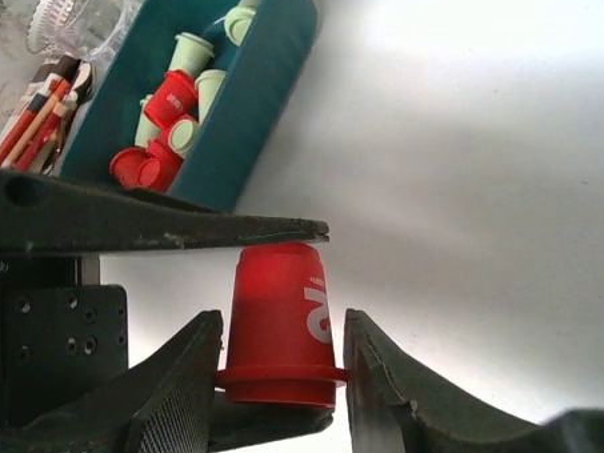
The difference in camera distance, point (146, 309) minus point (258, 260), is 242mm.
Comparing how far point (500, 243) and point (110, 213) are from the camera, the farther is point (500, 243).
In the real scene, point (110, 213) and point (396, 123) are separated by 232mm, point to point.
The distance separating point (500, 243) and point (258, 260) is roughly 157mm.
In this photo, of point (124, 111) and point (32, 292), the one closer to the camera is point (32, 292).
From where the picture was taken, point (396, 123) is about 331mm away.
